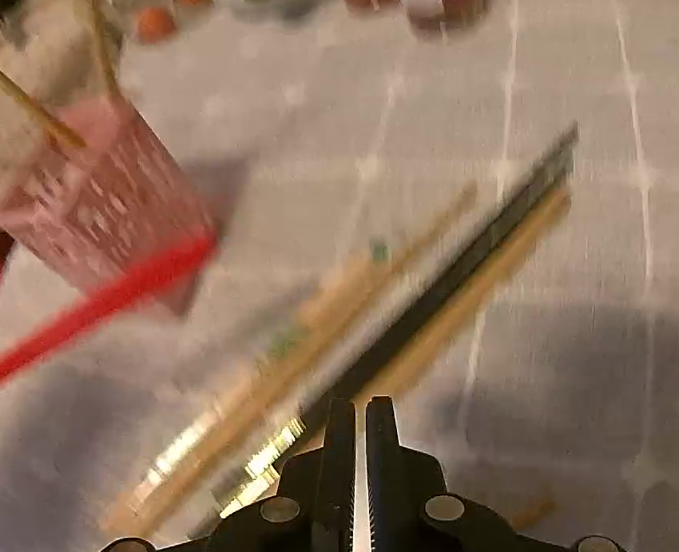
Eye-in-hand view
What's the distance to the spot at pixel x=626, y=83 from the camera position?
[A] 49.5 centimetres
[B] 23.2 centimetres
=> [B] 23.2 centimetres
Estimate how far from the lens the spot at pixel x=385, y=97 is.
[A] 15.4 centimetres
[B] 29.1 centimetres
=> [B] 29.1 centimetres
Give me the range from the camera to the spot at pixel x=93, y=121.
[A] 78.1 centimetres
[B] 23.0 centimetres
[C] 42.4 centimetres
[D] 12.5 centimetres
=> [B] 23.0 centimetres
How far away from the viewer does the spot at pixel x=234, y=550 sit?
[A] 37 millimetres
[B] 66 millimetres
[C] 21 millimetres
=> [B] 66 millimetres
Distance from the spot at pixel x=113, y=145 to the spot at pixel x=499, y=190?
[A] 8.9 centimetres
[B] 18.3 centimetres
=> [B] 18.3 centimetres
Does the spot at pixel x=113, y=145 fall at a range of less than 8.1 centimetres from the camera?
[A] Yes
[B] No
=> [B] No
